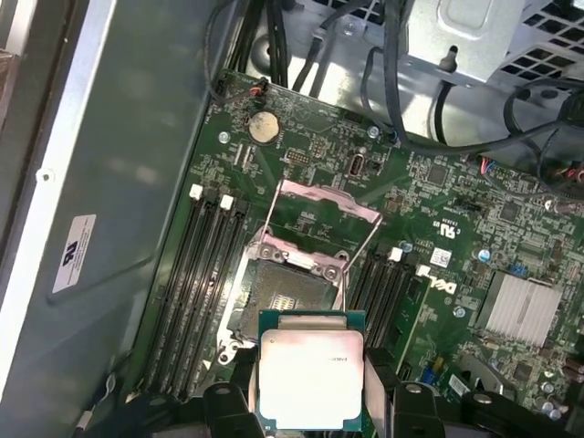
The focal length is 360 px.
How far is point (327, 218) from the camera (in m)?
0.252
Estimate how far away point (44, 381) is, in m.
0.149
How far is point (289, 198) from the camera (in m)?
0.250
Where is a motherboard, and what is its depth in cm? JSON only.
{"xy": [465, 274], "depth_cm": 25.8}
